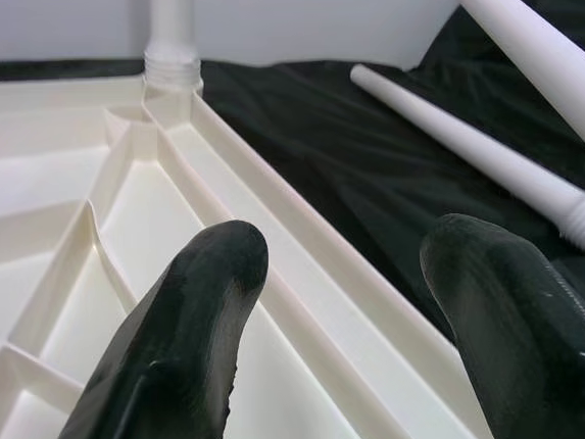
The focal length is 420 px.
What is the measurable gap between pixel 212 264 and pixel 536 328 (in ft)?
0.17

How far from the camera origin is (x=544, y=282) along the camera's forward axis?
6.4cm

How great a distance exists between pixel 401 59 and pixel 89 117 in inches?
23.71

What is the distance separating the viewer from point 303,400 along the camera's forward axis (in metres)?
0.20

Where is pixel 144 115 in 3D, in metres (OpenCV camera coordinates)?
(-0.121, -0.085, 0.344)

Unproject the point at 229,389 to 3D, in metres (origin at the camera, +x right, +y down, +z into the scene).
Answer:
(-0.012, 0.032, 0.079)

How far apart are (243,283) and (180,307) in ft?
0.07

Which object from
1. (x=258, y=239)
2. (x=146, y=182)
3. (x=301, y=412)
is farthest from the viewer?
(x=146, y=182)

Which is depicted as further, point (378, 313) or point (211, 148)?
point (211, 148)

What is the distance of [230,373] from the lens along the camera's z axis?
7.8cm

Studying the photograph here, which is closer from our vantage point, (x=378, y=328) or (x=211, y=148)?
(x=378, y=328)

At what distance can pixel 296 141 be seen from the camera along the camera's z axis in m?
0.46

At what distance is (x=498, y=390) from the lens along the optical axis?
68mm

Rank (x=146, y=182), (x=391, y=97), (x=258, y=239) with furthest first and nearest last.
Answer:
(x=391, y=97) > (x=146, y=182) > (x=258, y=239)

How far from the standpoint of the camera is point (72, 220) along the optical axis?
24.1cm

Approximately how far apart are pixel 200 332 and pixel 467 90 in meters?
0.72

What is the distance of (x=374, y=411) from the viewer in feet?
0.63

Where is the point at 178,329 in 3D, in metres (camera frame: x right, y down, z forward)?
(-0.017, 0.016, 0.061)

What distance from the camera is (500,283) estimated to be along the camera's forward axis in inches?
2.65

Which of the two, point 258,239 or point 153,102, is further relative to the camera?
point 153,102

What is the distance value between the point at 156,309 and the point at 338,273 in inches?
7.96

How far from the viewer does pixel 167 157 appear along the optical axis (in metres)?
0.32

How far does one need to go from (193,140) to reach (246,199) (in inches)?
3.67
